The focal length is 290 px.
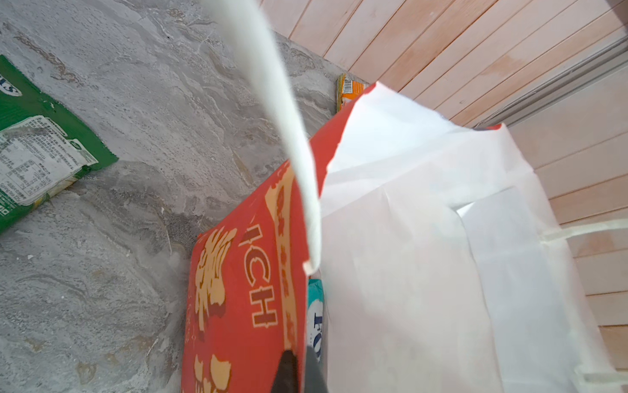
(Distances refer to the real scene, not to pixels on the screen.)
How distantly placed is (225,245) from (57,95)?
0.931 feet

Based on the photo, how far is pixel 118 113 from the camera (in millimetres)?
314

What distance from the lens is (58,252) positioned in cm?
24.3

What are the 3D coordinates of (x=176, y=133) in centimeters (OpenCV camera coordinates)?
(-17.0, -7.1, 34.5)

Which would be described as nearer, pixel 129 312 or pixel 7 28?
pixel 129 312

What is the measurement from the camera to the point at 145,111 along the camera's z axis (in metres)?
0.332

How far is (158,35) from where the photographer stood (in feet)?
1.241

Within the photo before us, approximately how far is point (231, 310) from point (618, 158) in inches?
30.70

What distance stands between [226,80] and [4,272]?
1.040ft

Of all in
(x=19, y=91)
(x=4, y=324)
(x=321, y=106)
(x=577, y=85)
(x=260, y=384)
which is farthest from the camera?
(x=577, y=85)

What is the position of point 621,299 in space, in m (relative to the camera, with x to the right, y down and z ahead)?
(0.553, 0.173, 0.550)

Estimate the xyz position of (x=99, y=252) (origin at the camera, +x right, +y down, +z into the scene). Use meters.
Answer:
(-0.203, 0.050, 0.260)

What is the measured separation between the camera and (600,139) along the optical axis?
2.009 ft

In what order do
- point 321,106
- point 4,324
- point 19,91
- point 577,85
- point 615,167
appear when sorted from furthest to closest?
point 577,85, point 615,167, point 321,106, point 19,91, point 4,324

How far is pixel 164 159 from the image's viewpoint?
325 millimetres

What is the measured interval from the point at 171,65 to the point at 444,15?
18.42 inches

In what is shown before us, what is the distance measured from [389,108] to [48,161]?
29.3cm

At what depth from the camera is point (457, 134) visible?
0.604 ft

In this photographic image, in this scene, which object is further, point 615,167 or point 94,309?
point 615,167

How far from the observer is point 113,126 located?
307 mm

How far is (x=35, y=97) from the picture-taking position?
10.47 inches

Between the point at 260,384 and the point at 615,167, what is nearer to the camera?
the point at 260,384

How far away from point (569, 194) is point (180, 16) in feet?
2.632
